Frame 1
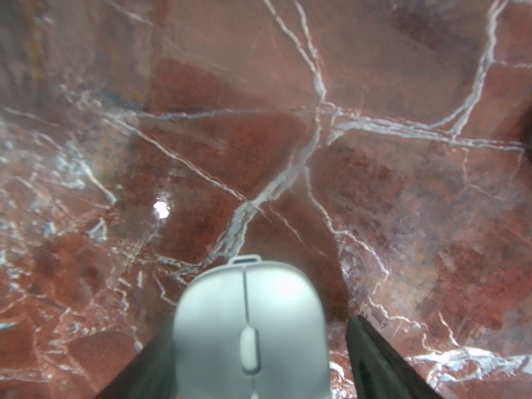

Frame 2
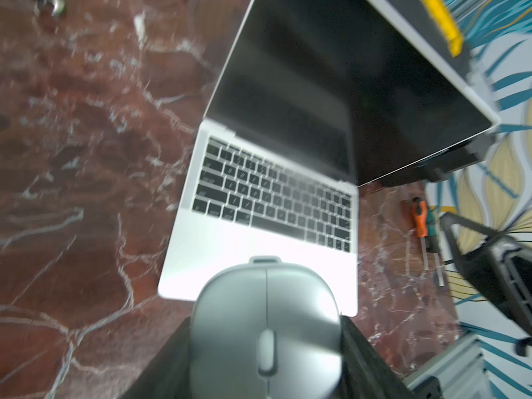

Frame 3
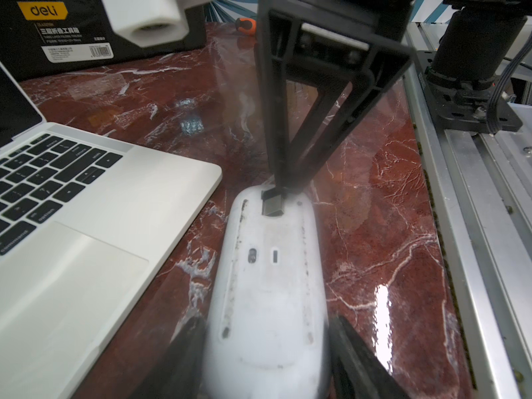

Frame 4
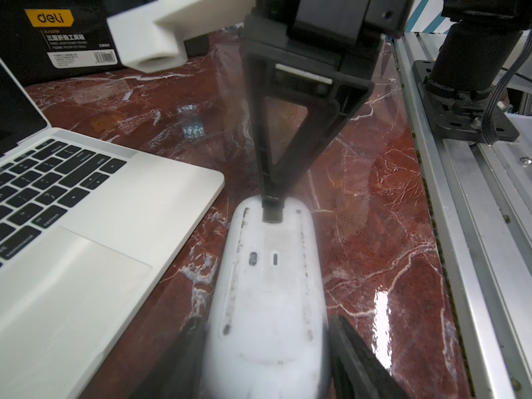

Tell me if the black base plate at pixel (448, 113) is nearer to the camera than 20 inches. Yes
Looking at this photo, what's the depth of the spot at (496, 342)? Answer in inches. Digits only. 4
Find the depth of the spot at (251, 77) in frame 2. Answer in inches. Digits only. 9
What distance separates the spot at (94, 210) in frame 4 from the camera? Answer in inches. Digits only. 6
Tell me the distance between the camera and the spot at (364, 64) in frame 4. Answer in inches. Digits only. 4
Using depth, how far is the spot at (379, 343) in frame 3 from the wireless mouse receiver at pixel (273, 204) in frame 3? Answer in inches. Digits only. 3
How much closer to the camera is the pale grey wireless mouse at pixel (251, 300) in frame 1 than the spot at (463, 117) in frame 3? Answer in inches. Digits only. 5
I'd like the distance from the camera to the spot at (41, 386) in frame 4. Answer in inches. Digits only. 4
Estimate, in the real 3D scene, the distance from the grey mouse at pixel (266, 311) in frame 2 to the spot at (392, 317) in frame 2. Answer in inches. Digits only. 18
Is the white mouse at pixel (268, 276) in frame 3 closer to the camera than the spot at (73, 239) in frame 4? Yes
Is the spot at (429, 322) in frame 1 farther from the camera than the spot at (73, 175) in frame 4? No
